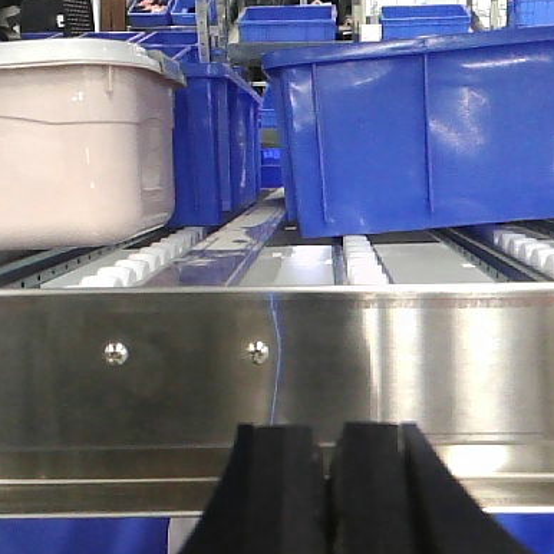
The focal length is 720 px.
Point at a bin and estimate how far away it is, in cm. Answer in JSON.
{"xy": [3, 144], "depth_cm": 50.6}
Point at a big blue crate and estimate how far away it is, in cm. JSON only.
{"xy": [537, 115], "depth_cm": 62.8}
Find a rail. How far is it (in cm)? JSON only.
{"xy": [435, 362], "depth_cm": 28.6}
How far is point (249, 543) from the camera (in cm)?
8.4
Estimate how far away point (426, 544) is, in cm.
8.3
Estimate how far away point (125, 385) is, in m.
0.291
